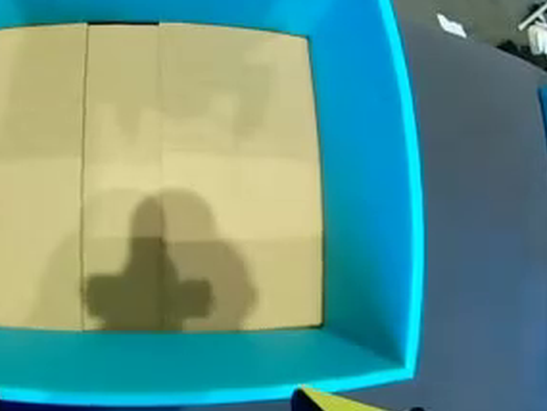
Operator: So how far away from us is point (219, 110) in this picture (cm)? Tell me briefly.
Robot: The distance from the camera to point (219, 110) is 35.2 cm.
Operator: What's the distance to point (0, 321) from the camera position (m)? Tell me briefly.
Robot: Seen from the camera, point (0, 321) lies at a depth of 0.277 m.
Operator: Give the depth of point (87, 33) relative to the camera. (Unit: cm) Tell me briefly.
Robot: In this image, the depth of point (87, 33) is roughly 32.1 cm.
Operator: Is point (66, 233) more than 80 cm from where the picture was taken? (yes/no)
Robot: No.
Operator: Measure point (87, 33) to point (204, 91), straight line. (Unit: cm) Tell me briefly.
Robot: The actual distance between point (87, 33) and point (204, 91) is close to 12.2 cm.
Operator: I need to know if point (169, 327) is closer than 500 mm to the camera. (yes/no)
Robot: Yes.
